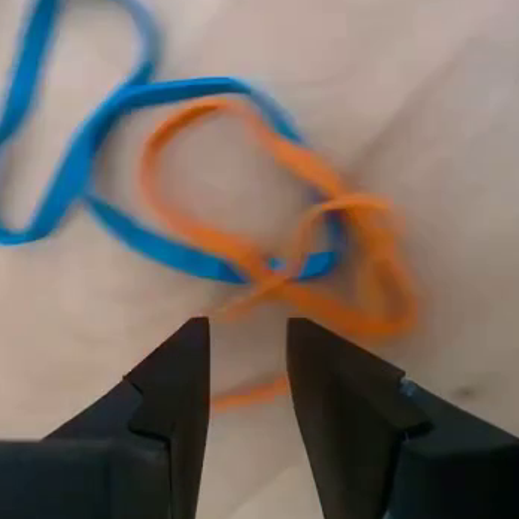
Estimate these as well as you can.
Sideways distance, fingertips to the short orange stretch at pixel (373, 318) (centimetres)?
2.9 cm right or so.
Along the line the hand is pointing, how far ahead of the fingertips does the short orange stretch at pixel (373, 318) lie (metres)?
The short orange stretch at pixel (373, 318): 0.006 m.
